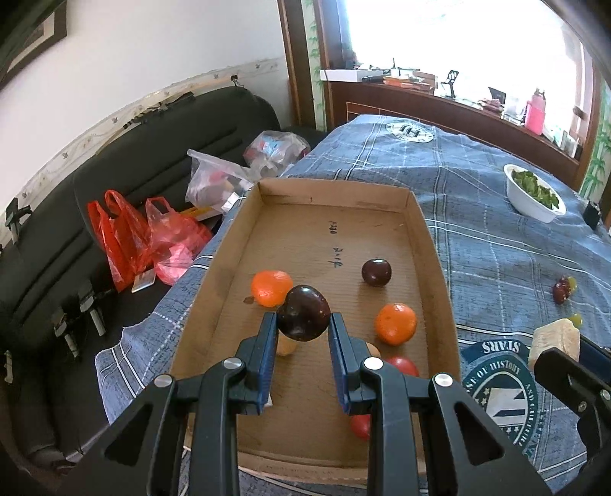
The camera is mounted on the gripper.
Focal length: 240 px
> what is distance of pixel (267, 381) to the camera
Depth: 3 inches.
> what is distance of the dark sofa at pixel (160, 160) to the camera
Depth: 31 inches.
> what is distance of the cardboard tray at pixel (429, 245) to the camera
Depth: 8 inches.
